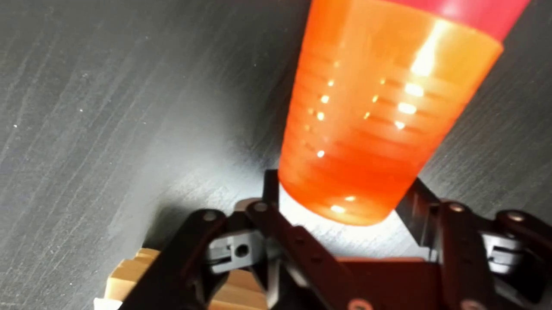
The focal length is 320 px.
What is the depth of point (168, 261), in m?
0.092
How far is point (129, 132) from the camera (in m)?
0.173
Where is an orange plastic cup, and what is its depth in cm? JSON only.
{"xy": [395, 63], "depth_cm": 9.8}
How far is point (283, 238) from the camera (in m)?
0.096
